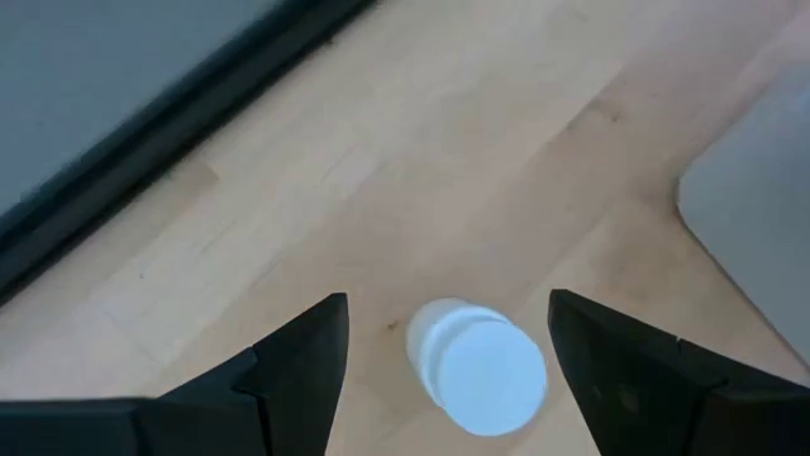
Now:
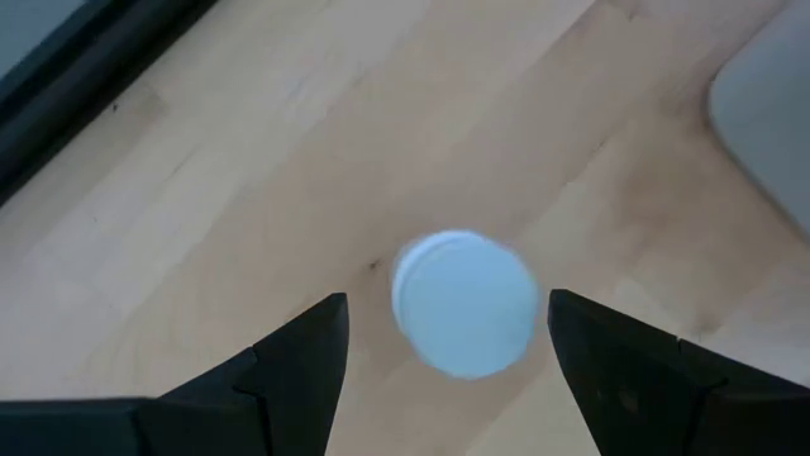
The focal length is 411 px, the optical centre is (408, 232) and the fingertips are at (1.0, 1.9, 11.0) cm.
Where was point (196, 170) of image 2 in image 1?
[237, 236]
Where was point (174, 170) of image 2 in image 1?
[216, 235]
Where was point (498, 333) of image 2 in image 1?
[513, 397]
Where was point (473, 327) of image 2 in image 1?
[494, 392]
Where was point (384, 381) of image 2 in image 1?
[399, 431]
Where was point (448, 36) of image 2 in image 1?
[462, 130]
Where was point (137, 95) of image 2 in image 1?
[189, 167]
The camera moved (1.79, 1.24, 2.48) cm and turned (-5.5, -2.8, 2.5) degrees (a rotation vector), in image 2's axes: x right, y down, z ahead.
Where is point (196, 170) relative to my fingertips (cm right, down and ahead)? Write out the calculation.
Match in image 1: (237, 236)
Lens distortion: small
Without the rotation = (237, 236) rotated by (5.5, 2.8, -2.5) degrees = (259, 204)
Parallax in x = 259 - 196 = 63 px
Pixels from centre = 259 - 408 = -149 px
Depth = (focal length × move right - pixels from centre × move ahead) / parallax = (411 × 1.79 - (-149) × 2.48) / 63 = (735.69 - (-369.52)) / 63 = 1105.21 / 63 = 17.5 cm
Right of the camera = (x - centre x) × depth / focal length = (196 - 408) × 17.5 / 411 = -9.0 cm
Down from the camera = (y - centre y) × depth / focal length = (170 - 232) × 17.5 / 411 = -2.6 cm
From the fingertips = (right, down, depth) - fingertips = (-9.0, -2.6, 17.5) - (1.0, 1.9, 11.0) = (-10.0, -4.5, 6.5) cm
Between the fingers? no
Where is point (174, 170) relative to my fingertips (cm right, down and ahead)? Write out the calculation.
Match in image 1: (216, 235)
Lens distortion: small
Without the rotation = (216, 235) rotated by (5.5, 2.8, -2.5) degrees = (239, 204)
Parallax in x = 239 - 174 = 65 px
Pixels from centre = 239 - 408 = -169 px
Depth = (focal length × move right - pixels from centre × move ahead) / parallax = (411 × 1.79 - (-169) × 2.48) / 65 = (735.69 - (-419.12)) / 65 = 1154.81 / 65 = 17.8 cm
Right of the camera = (x - centre x) × depth / focal length = (174 - 408) × 17.8 / 411 = -10.1 cm
Down from the camera = (y - centre y) × depth / focal length = (170 - 232) × 17.8 / 411 = -2.7 cm
From the fingertips = (right, down, depth) - fingertips = (-10.1, -2.7, 17.8) - (1.0, 1.9, 11.0) = (-11.1, -4.6, 6.8) cm
Between the fingers? no
